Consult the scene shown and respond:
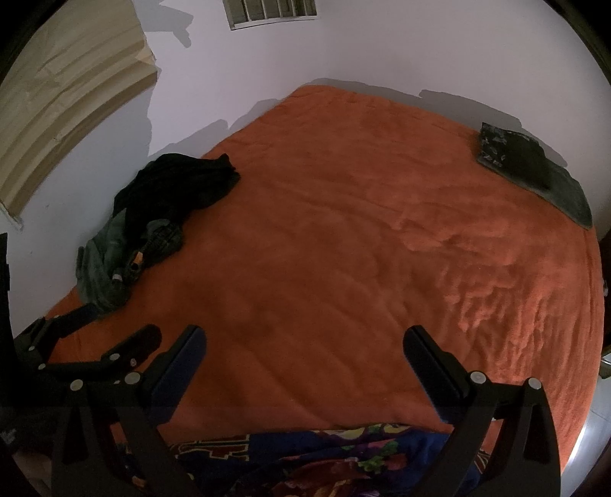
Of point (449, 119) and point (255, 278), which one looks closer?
point (255, 278)

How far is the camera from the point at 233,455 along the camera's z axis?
248 mm

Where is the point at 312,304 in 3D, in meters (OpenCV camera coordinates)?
(0.014, 0.079, 0.395)

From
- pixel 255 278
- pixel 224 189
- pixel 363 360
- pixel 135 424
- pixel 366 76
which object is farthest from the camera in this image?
pixel 366 76

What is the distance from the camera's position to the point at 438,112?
31.92 inches

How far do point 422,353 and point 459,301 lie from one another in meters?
0.352

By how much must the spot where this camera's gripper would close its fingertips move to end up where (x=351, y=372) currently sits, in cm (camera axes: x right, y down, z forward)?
(6.9, 13.8, 19.5)

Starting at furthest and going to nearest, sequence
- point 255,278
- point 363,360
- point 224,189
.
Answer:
point 224,189 → point 255,278 → point 363,360

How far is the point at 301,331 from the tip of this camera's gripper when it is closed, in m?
0.257

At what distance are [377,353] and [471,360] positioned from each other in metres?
0.172

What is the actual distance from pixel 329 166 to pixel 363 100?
1.501 feet

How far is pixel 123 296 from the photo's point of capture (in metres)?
0.435

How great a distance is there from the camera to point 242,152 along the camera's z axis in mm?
706

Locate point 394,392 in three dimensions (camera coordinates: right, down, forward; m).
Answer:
(0.136, 0.203, 0.296)

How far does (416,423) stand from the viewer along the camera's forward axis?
261 millimetres

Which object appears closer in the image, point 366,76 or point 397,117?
point 397,117

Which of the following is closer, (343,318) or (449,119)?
(343,318)

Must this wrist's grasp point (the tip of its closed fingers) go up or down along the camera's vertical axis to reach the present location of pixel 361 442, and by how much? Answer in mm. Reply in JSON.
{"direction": "down", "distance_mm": 213}

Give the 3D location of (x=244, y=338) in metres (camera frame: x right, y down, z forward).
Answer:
(-0.103, 0.137, 0.375)

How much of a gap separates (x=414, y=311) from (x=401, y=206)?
0.788ft

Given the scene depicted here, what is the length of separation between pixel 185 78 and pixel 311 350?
2.781ft

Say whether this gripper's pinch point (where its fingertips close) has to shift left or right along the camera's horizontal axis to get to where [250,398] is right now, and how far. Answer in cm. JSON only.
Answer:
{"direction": "left", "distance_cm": 8.7}

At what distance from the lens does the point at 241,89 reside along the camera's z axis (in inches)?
28.14

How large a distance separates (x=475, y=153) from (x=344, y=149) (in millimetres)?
438

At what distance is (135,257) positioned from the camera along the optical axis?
17.52 inches

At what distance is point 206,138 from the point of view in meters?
0.729

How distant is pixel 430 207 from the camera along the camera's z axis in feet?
1.553
